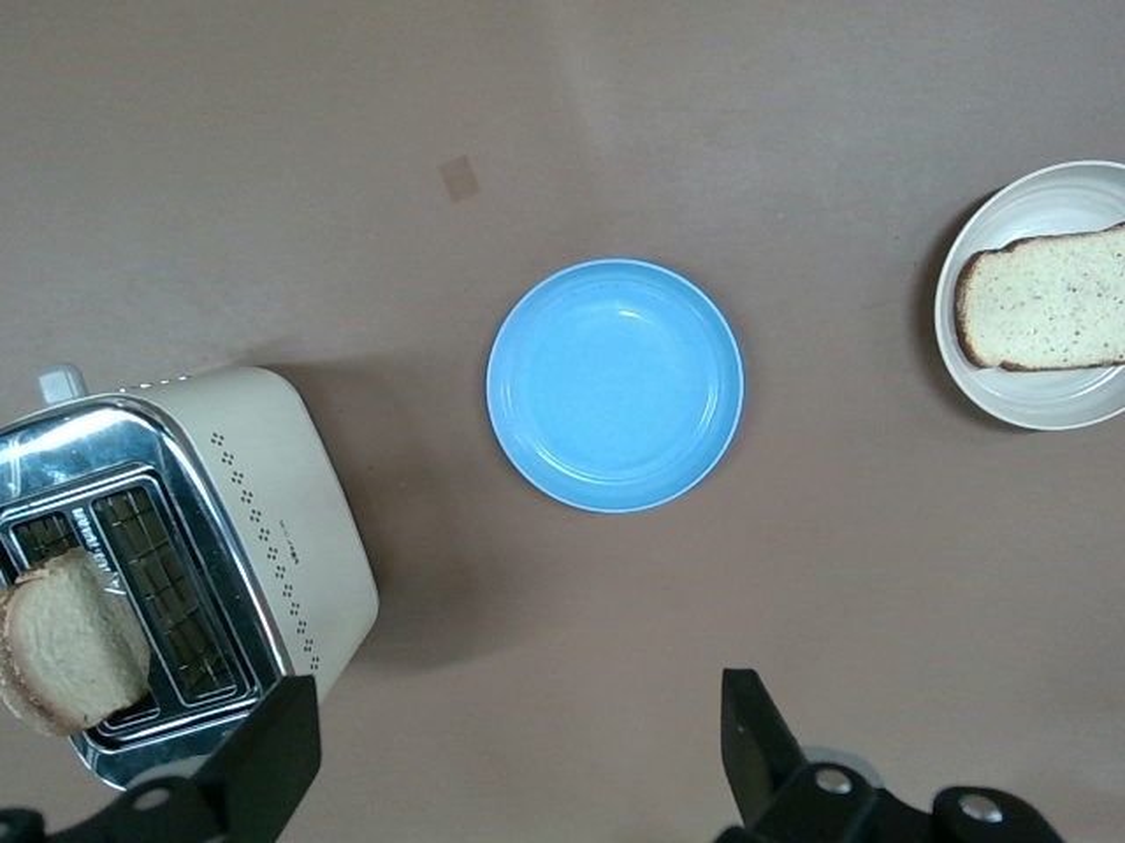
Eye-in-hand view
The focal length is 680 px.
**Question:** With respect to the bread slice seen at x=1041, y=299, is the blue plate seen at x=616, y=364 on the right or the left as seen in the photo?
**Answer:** left

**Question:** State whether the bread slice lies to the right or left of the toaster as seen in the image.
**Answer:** right

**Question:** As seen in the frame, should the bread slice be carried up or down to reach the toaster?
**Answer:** down

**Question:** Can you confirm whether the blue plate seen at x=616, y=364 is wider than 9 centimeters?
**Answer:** Yes

